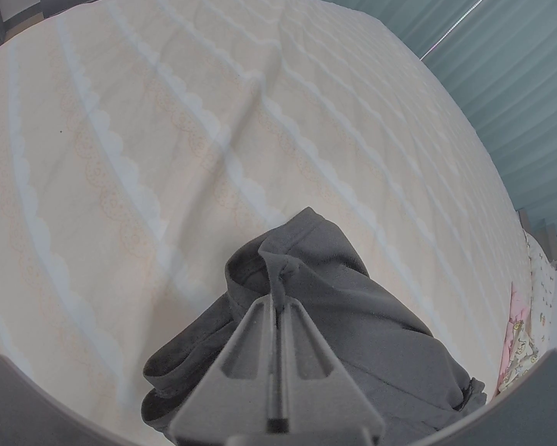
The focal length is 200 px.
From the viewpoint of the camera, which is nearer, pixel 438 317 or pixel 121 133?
pixel 121 133

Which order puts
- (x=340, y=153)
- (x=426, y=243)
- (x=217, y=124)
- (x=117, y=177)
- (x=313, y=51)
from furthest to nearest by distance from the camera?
(x=313, y=51) → (x=426, y=243) → (x=340, y=153) → (x=217, y=124) → (x=117, y=177)

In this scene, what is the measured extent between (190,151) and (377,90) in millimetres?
342

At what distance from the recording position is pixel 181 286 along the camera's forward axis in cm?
11.8

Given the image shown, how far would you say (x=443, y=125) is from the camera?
0.40 m

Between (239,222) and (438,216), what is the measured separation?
0.29 metres

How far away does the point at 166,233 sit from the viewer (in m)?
0.12

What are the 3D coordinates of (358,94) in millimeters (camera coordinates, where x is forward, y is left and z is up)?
(259, -127, 196)

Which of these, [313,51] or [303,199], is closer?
[303,199]

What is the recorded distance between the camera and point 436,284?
219 mm

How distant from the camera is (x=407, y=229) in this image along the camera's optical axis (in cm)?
21.8

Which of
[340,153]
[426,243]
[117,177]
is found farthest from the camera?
[426,243]

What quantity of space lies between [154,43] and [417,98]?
0.56 m

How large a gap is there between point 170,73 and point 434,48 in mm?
1529

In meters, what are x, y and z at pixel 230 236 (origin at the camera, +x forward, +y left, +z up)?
(0.139, 0.034, -0.010)

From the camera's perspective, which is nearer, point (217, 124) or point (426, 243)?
point (217, 124)

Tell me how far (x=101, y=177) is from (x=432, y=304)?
35.7 centimetres

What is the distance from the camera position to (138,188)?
120mm

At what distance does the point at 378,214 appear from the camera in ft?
0.67

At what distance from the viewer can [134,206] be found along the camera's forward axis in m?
0.12

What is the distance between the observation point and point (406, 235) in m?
0.21

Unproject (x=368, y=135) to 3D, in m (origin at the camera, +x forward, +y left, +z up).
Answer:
(0.233, -0.119, 0.112)

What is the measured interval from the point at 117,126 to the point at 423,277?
0.35 m
